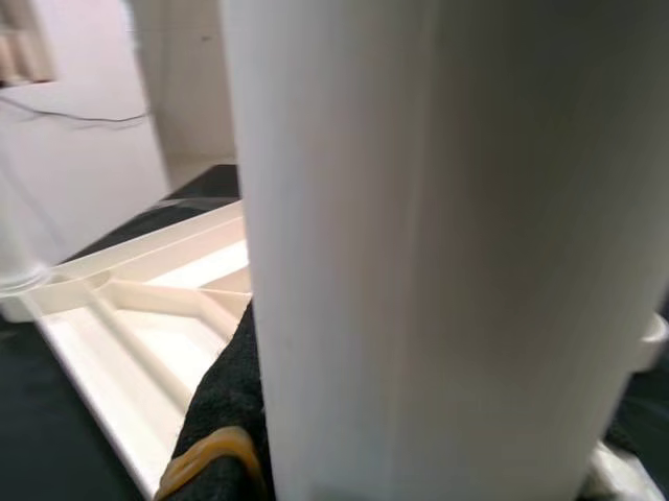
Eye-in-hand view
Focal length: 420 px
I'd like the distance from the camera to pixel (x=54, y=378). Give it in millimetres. 290 millimetres
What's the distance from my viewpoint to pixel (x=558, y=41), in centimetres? 3.4 centimetres
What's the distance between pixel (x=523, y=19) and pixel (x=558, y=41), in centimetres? 0.4 centimetres
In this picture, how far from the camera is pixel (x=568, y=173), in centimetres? 3.9 centimetres
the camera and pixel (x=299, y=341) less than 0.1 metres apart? Yes
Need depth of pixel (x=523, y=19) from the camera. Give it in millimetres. 33 millimetres
